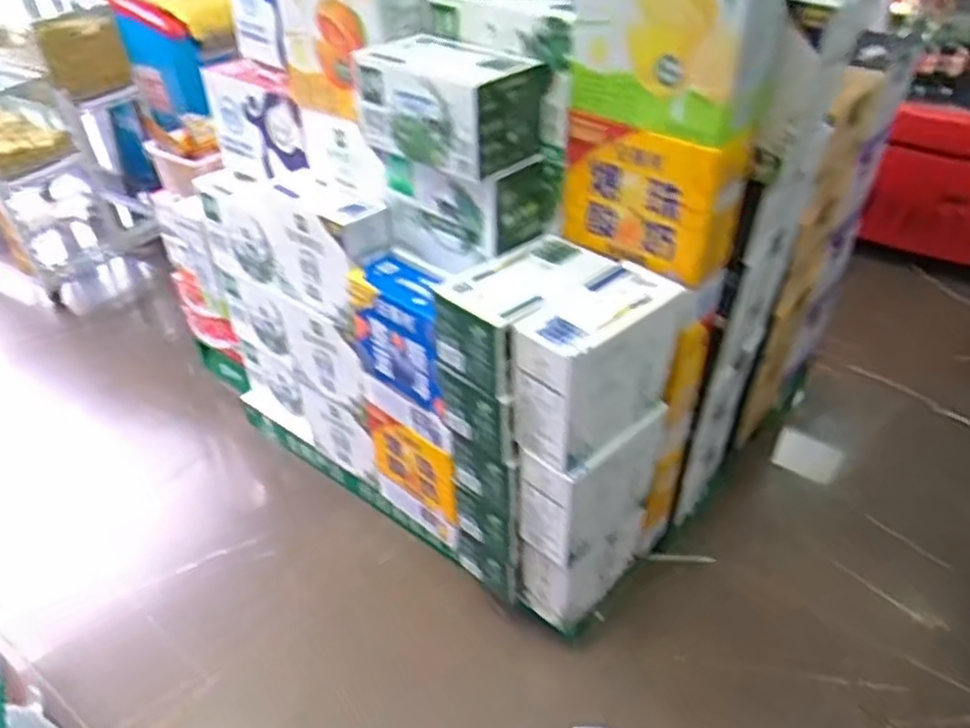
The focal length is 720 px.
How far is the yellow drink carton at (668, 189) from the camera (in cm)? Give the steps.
Endpoints: (563, 186), (741, 212)
Real span ≈ 28.3 cm
Span in the image = sqrt((741 - 563)^2 + (212 - 186)^2) = 180 px
Distance from the camera = focal length * real span / span in the image = 720 * 28.3 / 180 = 113.2 cm
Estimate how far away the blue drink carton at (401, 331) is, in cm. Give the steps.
Endpoints: (397, 253), (396, 391)
Real span ≈ 27.3 cm
Span in the image = sqrt((397 - 396)^2 + (391 - 253)^2) = 138 px
Distance from the camera = focal length * real span / span in the image = 720 * 27.3 / 138 = 142.4 cm
